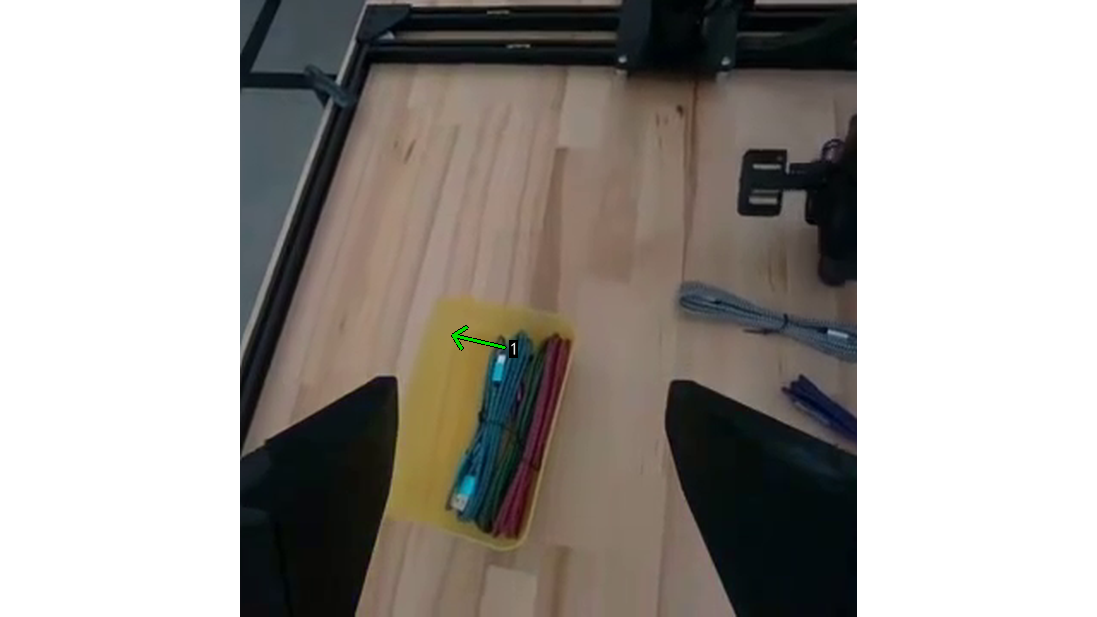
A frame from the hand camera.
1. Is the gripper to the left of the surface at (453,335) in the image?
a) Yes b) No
b) No
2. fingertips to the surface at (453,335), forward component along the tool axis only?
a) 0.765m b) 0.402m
b) 0.402m
